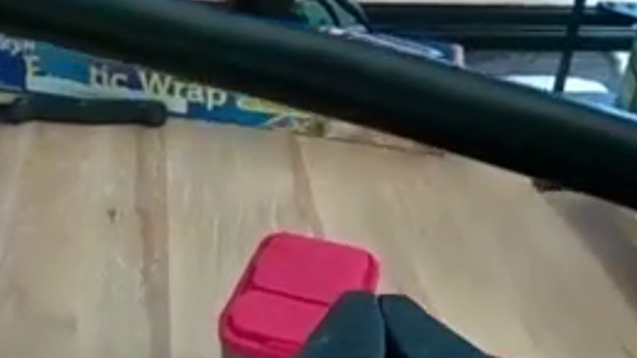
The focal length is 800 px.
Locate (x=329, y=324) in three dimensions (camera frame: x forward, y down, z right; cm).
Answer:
(9.4, 1.7, 0.1)

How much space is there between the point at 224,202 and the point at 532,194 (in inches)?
7.65

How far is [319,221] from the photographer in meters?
0.460

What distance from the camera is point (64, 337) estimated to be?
1.203ft

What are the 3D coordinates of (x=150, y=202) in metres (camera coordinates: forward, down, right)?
(0.463, 0.014, -0.098)

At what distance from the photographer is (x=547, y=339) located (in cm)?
39.2

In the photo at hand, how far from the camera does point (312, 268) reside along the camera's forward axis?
294 mm

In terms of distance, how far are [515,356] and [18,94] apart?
1.257ft

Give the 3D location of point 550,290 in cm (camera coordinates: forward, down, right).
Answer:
(42.4, 6.0, 12.3)

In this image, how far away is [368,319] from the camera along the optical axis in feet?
0.311

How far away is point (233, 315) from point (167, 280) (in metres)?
0.146

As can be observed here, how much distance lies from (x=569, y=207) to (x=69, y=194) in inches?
11.98

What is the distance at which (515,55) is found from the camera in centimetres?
67.7

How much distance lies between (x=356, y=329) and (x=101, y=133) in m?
0.464

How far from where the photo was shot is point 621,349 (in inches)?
15.36

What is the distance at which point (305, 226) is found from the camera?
457 mm

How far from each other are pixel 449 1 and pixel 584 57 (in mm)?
139

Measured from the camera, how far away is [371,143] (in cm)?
54.1
